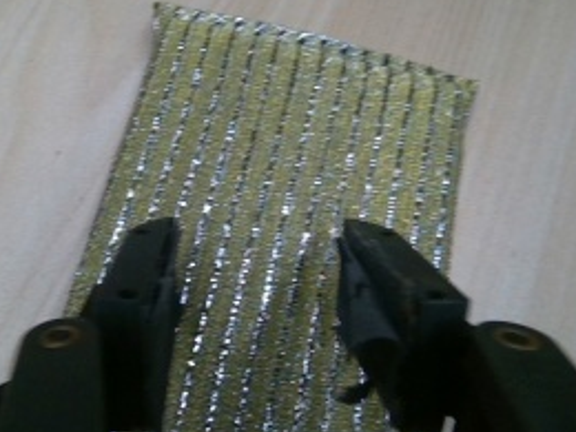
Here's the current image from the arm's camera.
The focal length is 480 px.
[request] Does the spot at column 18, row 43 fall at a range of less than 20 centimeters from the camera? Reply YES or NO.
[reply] YES
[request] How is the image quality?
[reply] Somewhat blurry and low resolution
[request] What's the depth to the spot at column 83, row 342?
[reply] Somewhere near 6.3 centimeters.
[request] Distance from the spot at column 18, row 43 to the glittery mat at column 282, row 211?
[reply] About 9.7 centimeters, straight-line.
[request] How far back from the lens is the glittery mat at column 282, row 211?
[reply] I'd say 13.4 centimeters.
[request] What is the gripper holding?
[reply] Nothing visible between its fingers
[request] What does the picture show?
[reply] A black gripper is open over a yellowish-green rectangular cloth or pad with shiny silver stripes, lying on a pale wood-grain surface.
